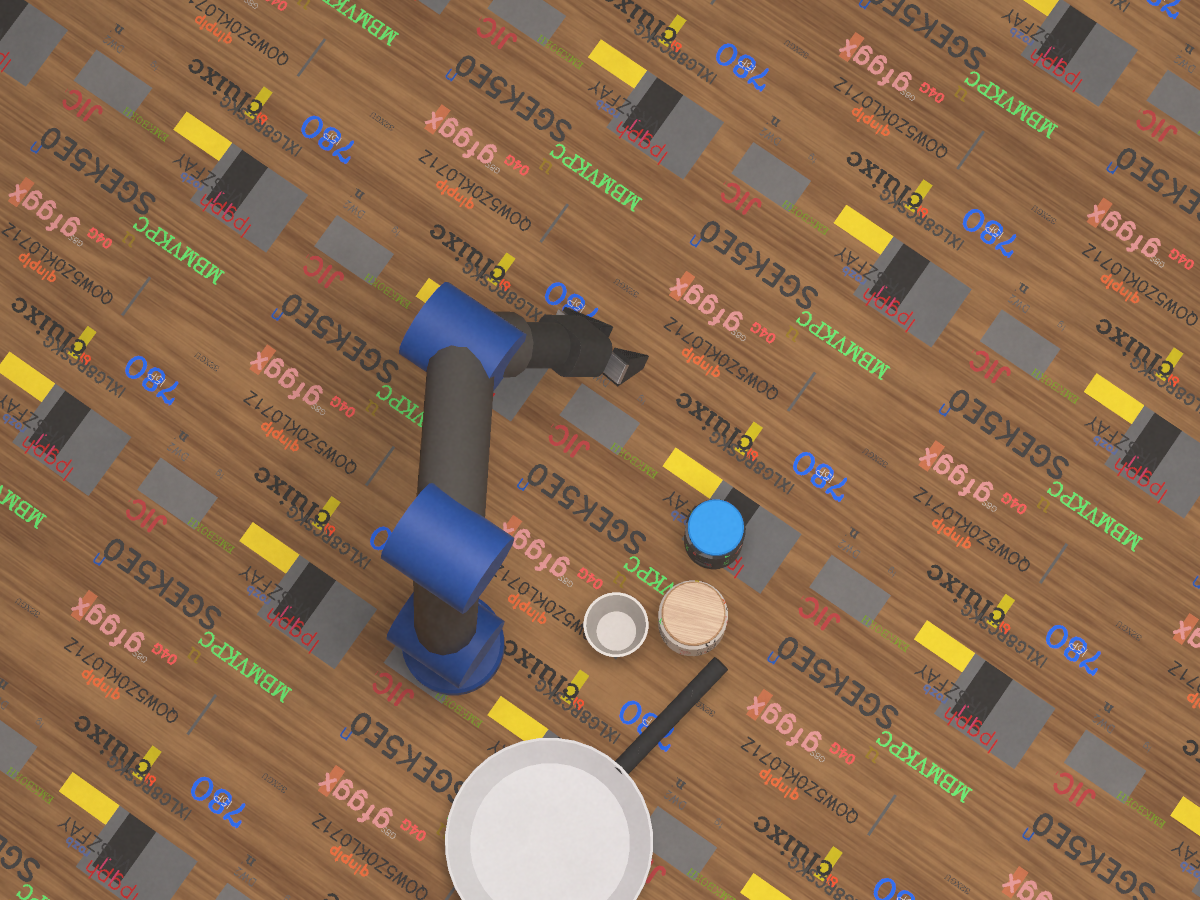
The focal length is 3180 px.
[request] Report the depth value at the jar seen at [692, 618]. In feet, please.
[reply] 11.9
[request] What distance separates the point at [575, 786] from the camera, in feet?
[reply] 12.2
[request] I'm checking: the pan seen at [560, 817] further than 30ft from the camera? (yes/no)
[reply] no
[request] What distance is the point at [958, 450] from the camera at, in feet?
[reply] 12.4
